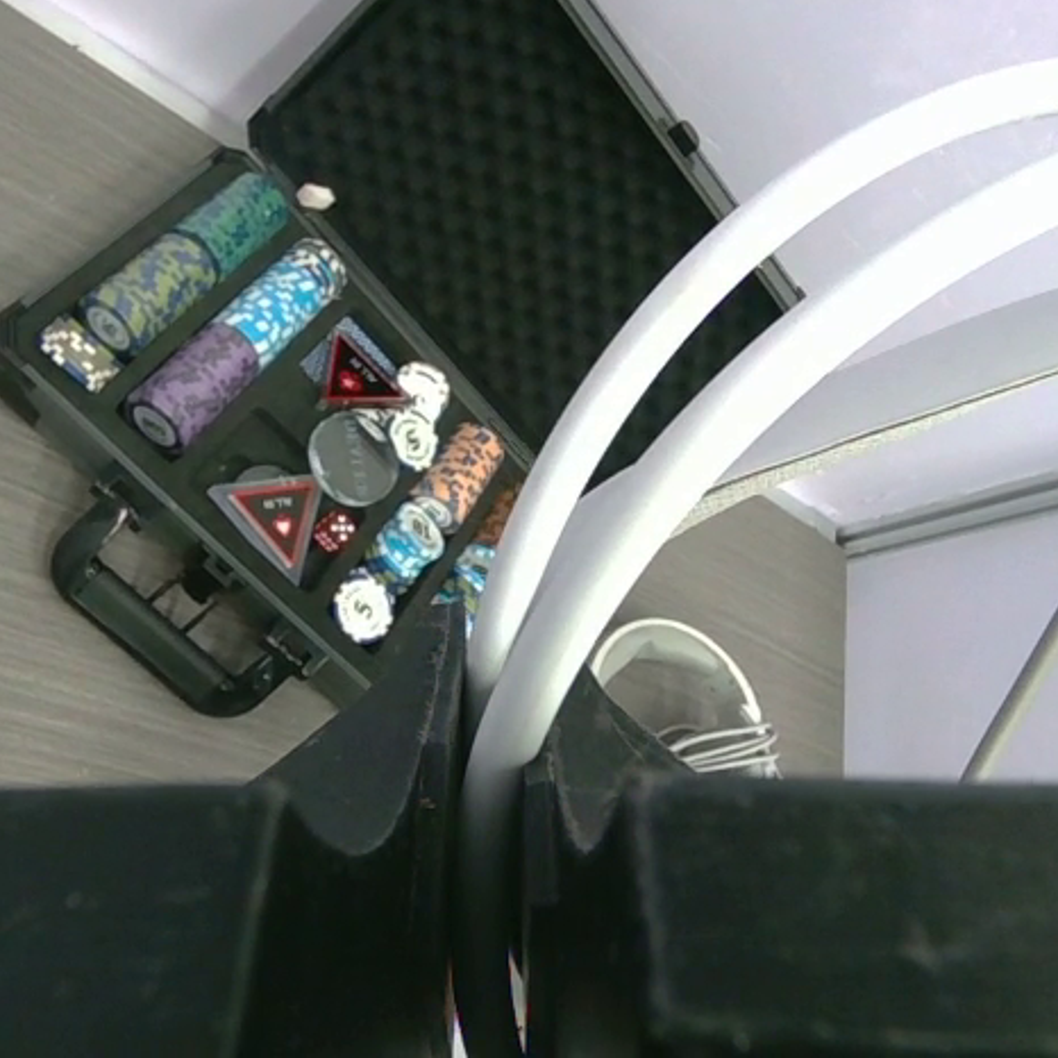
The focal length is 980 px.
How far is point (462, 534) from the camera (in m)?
0.634
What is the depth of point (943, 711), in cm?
91.3
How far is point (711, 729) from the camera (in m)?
0.792
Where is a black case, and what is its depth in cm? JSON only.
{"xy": [500, 150], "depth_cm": 57.8}
